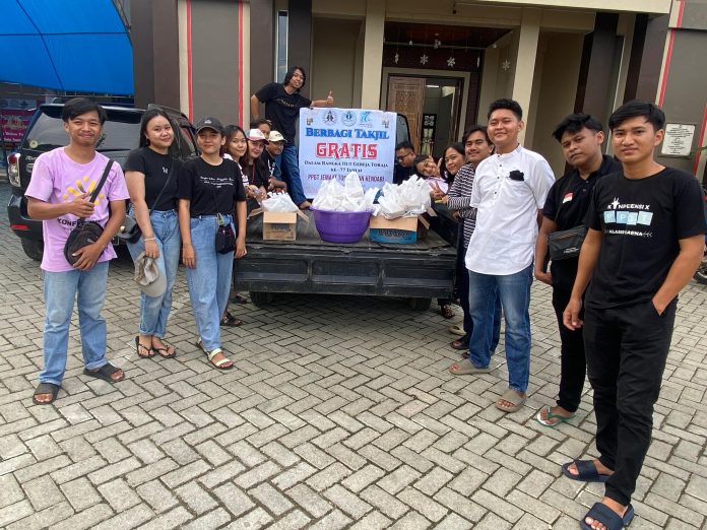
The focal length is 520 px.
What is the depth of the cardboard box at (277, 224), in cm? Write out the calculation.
Edge pixels: (262, 226), (296, 226)
True size: about 28.3 cm
Apparent size = 296 - 262 = 34 px
Depth = focal length * true size / apparent size = 520 * 28.3 / 34 = 432.8 cm
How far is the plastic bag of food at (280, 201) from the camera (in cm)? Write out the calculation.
Edge pixels: (261, 206), (297, 205)
True size: about 29.4 cm
Apparent size = sqrt((297 - 261)^2 + (206 - 205)^2) = 36 px
Depth = focal length * true size / apparent size = 520 * 29.4 / 36 = 424.7 cm
